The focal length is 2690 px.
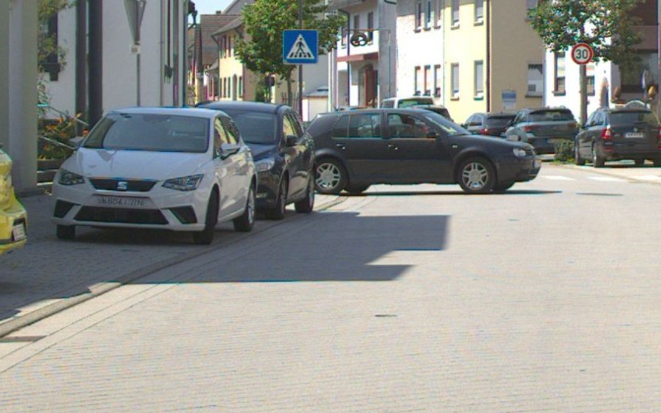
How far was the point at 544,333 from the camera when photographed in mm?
17769

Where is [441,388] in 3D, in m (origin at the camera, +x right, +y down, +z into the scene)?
(0.58, 0.95, 14.12)

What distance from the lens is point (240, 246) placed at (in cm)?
2881

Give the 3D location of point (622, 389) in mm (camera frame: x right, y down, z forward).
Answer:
(1544, 960, 14228)

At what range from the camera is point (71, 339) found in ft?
58.3

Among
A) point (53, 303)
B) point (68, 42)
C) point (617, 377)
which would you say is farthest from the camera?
point (68, 42)

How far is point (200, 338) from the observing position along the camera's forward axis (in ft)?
58.2

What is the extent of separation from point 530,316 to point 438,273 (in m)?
4.79

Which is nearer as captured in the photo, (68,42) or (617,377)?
(617,377)

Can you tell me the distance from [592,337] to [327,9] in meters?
49.0

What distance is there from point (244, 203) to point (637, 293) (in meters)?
9.01

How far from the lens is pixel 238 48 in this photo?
58232 millimetres

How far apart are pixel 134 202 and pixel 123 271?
13.7ft

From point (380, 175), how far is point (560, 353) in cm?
2803

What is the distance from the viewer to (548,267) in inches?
988

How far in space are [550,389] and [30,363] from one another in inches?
137

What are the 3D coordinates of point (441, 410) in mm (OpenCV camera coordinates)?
(539, 982, 13097)

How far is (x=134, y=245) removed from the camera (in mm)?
27910

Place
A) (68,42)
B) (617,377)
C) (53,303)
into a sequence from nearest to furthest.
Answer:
(617,377), (53,303), (68,42)

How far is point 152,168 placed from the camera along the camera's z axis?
94.6 feet

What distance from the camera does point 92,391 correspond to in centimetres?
1423

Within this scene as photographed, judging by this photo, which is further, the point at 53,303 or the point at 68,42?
the point at 68,42
